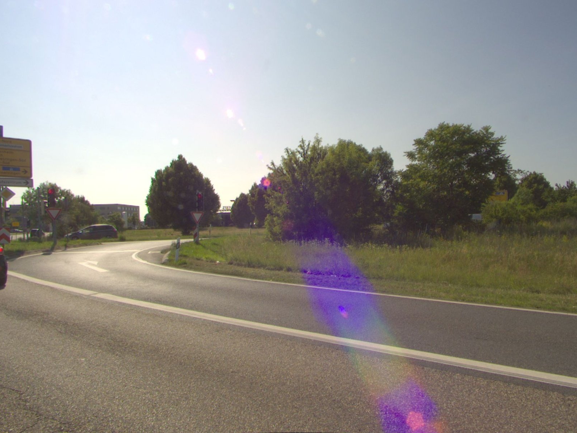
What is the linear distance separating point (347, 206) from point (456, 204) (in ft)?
49.4

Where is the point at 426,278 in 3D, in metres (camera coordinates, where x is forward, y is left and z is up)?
(9.75, -3.86, -1.65)

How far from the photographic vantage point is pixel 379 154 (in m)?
29.6

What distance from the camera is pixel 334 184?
953 inches

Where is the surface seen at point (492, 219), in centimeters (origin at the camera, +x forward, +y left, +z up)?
(3626, -2120, -31)

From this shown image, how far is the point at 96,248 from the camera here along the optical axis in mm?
21432

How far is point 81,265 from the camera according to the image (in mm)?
13404

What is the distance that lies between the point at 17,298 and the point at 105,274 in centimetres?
375

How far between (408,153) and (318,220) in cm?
1511

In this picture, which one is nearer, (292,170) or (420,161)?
(292,170)

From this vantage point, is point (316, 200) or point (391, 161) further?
point (391, 161)

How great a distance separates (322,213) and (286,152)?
4949mm

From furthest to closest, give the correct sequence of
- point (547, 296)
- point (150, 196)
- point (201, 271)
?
point (150, 196)
point (201, 271)
point (547, 296)

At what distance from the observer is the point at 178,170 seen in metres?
47.7

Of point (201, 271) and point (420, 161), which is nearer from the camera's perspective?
point (201, 271)

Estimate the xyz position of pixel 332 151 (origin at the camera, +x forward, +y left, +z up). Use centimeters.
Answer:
(2582, -321, 452)

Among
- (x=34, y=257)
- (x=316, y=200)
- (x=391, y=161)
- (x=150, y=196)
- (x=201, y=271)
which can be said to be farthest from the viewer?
(x=150, y=196)

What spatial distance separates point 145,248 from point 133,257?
4.67 meters

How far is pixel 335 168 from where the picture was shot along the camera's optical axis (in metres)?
23.3

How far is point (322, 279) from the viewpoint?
9948 millimetres

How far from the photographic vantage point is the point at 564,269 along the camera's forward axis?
1023 cm

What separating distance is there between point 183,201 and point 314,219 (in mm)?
27944

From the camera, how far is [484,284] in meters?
8.90
